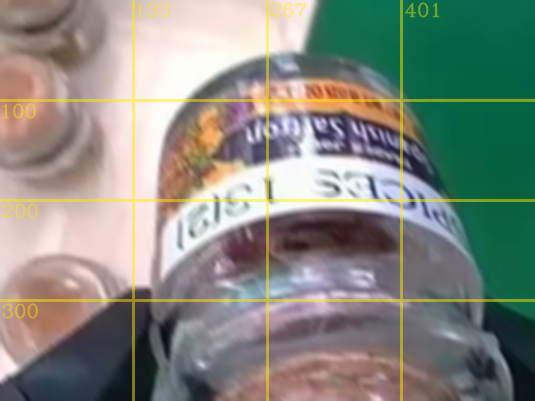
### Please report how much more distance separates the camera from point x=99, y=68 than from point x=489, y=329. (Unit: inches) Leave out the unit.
8.4

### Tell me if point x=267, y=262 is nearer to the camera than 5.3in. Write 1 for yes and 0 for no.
1

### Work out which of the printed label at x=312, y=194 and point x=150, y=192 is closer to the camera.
printed label at x=312, y=194

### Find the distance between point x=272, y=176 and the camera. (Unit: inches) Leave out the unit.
3.4

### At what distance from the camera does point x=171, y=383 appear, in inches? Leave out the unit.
3.1

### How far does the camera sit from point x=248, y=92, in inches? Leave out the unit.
3.9

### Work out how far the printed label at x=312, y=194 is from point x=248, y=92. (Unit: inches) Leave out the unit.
0.9

